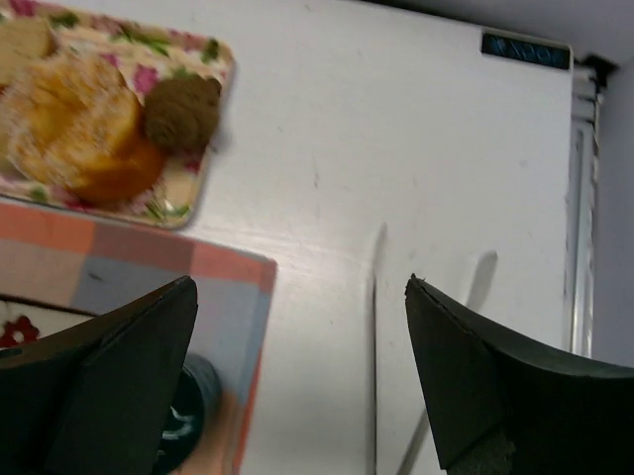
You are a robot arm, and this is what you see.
Please tell me the depth of the brown muffin near [181, 113] as seen from the camera. In centimeters, please. 34.3
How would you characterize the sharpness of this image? The image is rather soft and slightly blurred.
What's the distance from my viewpoint to pixel [591, 282] (centimeters)? 42.2
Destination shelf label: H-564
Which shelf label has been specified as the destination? Shelf label H-564
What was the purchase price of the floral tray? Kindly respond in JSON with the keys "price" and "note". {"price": null, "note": "The price cannot be determined from the photograph."}
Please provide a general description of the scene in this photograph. The photograph looks down on a white surface, with two dark gripper fingers at the lower edge. At the upper left, a floral tray holds baked-looking items in orange, brown and beige. Below it lie a checkered mat and a dark, round cup-like object, while two slender, stick-like objects lie to the right.
How far away from the viewer does pixel [519, 198] sit (centimeters)? 42.6
